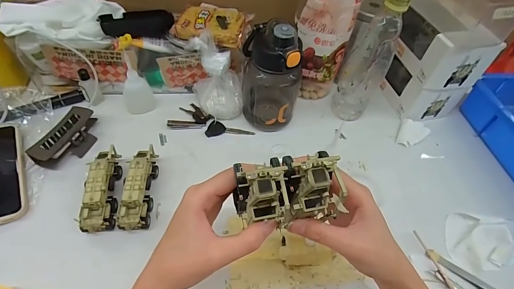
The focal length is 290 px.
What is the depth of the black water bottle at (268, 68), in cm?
44.9
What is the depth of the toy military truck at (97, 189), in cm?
38.5
